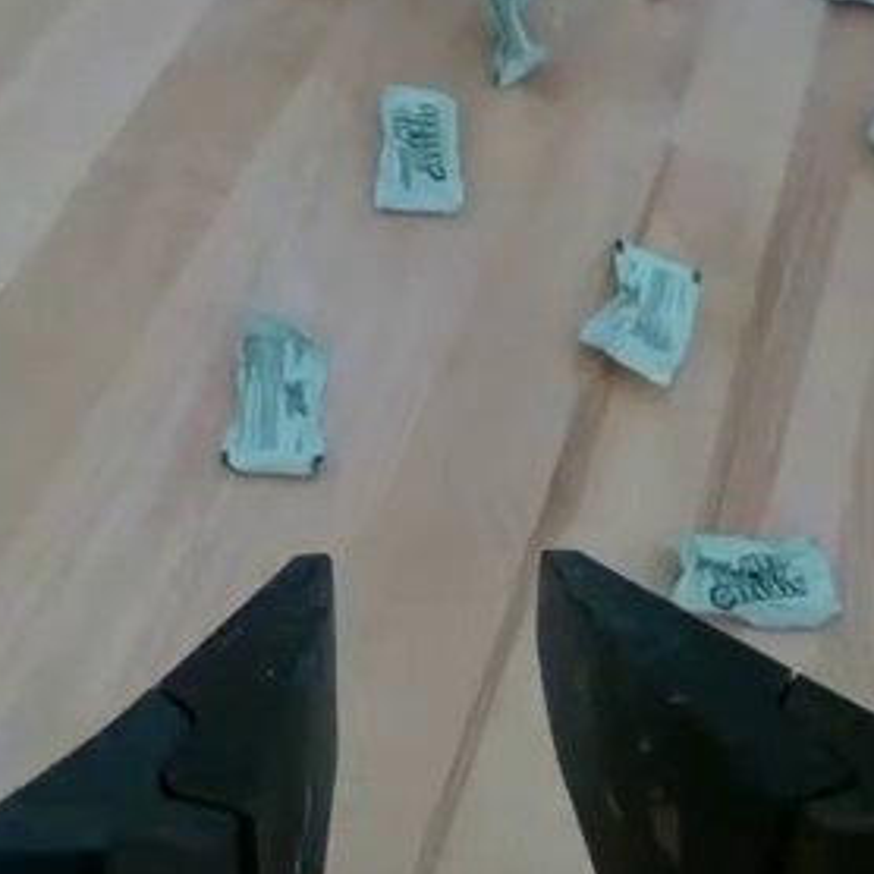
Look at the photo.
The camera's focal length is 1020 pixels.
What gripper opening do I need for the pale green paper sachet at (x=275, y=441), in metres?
About 0.027 metres, judging by the image.
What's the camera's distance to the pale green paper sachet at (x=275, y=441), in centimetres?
The depth is 31.4 centimetres.
